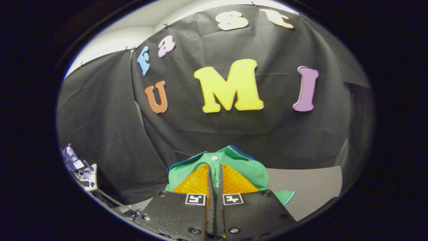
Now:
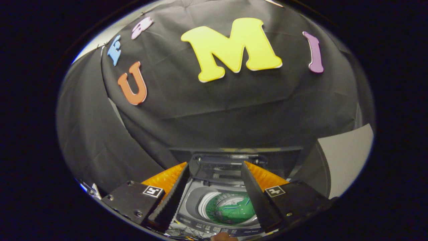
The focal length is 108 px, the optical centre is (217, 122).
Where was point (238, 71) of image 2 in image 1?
[229, 109]
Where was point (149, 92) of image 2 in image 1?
[169, 107]
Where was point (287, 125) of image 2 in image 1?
[265, 152]
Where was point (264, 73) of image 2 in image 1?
[249, 111]
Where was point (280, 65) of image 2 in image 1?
[261, 107]
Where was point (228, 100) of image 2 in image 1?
[221, 127]
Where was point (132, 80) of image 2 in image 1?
[157, 94]
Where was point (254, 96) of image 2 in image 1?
[240, 127]
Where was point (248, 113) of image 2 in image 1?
[234, 138]
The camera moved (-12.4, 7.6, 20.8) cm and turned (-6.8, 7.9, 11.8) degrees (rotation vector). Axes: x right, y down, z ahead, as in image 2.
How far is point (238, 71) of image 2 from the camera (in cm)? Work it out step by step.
Match in image 1: (229, 109)
Lens distortion: too large to triangulate
Depth ~ 39.7 cm
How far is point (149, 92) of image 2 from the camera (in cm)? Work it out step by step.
Match in image 1: (169, 107)
Lens distortion: too large to triangulate
Depth ~ 54.0 cm
